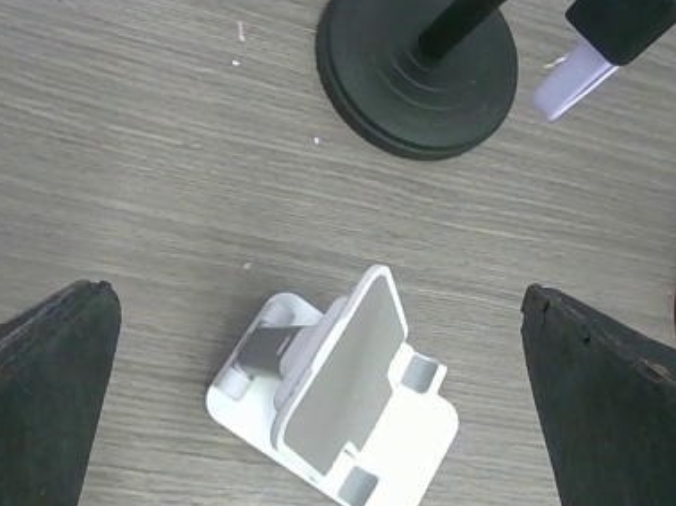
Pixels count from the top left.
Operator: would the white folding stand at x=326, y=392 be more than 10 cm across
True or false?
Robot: false
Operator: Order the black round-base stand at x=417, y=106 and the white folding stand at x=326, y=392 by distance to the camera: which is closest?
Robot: Depth-wise, of the black round-base stand at x=417, y=106 and the white folding stand at x=326, y=392, the nearer is the white folding stand.
